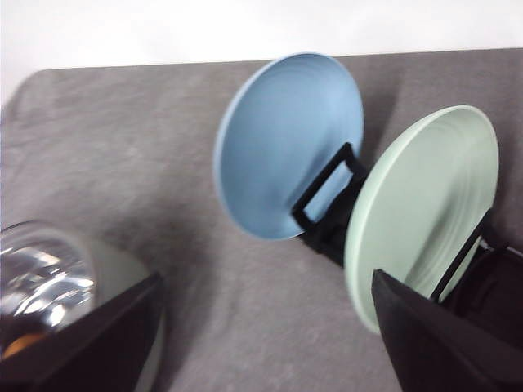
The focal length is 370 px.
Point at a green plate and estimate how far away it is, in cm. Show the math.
Location: (429, 189)
Edges: (352, 301), (483, 113)
Size in pixels = √((483 - 352)² + (301 - 113)²) = 229 px
Physical size ≈ 19.0 cm
Distance from the camera = focal length × physical size / size in pixels = 370 × 19.0 / 229 = 30.7 cm
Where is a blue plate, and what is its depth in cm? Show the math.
Location: (291, 116)
Edges: (230, 215), (340, 64)
Size in pixels = √((340 - 230)² + (215 - 64)²) = 187 px
Physical size ≈ 19.5 cm
Distance from the camera = focal length × physical size / size in pixels = 370 × 19.5 / 187 = 38.6 cm
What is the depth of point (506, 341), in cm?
34.5
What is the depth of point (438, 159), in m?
0.33
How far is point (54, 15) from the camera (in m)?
0.69
